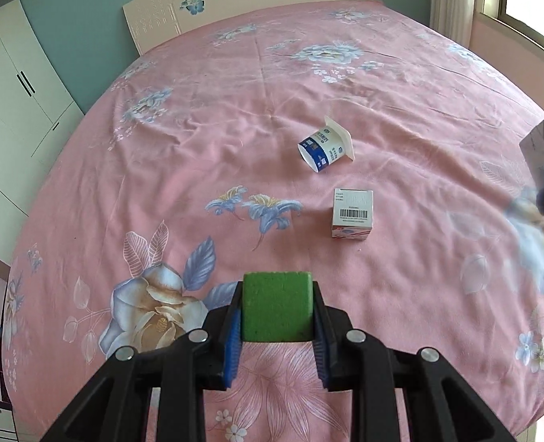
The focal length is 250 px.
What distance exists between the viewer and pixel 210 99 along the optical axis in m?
0.56

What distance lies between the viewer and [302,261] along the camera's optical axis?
28.6 cm

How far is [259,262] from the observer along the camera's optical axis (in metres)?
0.29

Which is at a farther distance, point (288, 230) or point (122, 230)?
point (122, 230)

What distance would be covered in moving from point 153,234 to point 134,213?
0.249 ft

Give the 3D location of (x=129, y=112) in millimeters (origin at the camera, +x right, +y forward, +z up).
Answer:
(-493, 691, 376)

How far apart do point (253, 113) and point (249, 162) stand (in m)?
0.15

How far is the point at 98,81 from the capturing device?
59.38 inches

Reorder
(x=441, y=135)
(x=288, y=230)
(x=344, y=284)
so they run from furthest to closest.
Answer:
(x=441, y=135)
(x=288, y=230)
(x=344, y=284)

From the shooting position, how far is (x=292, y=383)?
20.8cm

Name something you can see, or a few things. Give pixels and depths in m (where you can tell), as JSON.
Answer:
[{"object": "pink floral bed", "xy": [236, 102], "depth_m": 0.518}, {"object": "small white box", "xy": [352, 213], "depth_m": 0.246}, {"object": "green sponge block", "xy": [277, 305], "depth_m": 0.093}, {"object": "cream headboard", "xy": [245, 1]}, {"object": "yogurt cup", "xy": [325, 148], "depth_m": 0.317}]

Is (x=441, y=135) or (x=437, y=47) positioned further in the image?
(x=437, y=47)

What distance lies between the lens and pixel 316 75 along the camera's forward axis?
1.710 feet

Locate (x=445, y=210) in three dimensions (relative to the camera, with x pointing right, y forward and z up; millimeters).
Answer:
(234, 274, 16)

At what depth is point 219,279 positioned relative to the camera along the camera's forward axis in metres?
0.29

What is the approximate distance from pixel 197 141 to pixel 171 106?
0.26 meters

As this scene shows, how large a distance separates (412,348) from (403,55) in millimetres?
776

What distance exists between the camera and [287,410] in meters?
0.19
